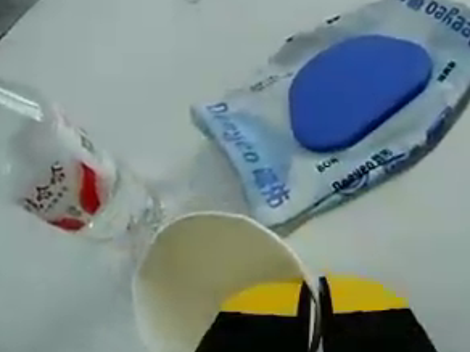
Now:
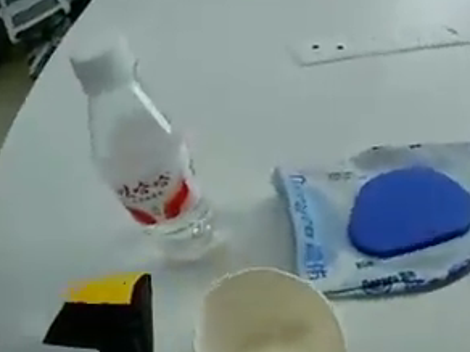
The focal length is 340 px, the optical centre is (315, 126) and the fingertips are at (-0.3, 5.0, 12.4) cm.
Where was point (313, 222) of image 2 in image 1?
[253, 144]
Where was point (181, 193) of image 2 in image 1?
[87, 179]
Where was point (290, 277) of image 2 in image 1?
[213, 215]
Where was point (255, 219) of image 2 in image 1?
[198, 172]
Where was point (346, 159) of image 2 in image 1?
[265, 65]
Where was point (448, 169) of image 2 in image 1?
[378, 28]
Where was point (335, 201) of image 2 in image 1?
[268, 112]
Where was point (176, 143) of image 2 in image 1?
[51, 125]
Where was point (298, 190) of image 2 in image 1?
[222, 119]
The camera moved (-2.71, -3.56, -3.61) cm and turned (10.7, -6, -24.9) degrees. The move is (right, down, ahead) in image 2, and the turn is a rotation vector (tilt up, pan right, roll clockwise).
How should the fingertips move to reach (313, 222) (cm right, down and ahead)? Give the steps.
Same point in image 1: (253, 144)
Lens distortion: small
Corrected for the turn = (253, 144) rotated by (-10.7, 6, 24.9) degrees = (272, 186)
Disparity in x = 272 - 313 = -41 px
Pixels from centre = 272 - 315 = -43 px
Depth = (focal length × move right - pixels from centre × move ahead) / disparity = (340 × (-2.71) - (-43) × (-3.61)) / (-41) = (-921.4 - 155.23) / (-41) = -1076.63 / (-41) = 26.3 cm
Right of the camera ≈ -0.1 cm
Down from the camera ≈ 7.6 cm
Offset = (right, down, depth) - fingertips = (-0.1, 7.6, 26.3) - (-0.3, 5.0, 12.4) = (0.2, 2.6, 13.9) cm
Would the fingertips close on that exact spot? no
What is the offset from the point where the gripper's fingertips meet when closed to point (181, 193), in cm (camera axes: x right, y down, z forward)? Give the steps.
Same point in image 1: (87, 179)
Lens distortion: too large to triangulate
Depth ≈ 18.9 cm
Right of the camera ≈ -8.0 cm
Down from the camera ≈ 4.0 cm
Offset = (right, down, depth) - fingertips = (-8.0, 4.0, 18.9) - (-0.3, 5.0, 12.4) = (-7.7, -1.0, 6.5) cm
Would the fingertips close on that exact spot? no
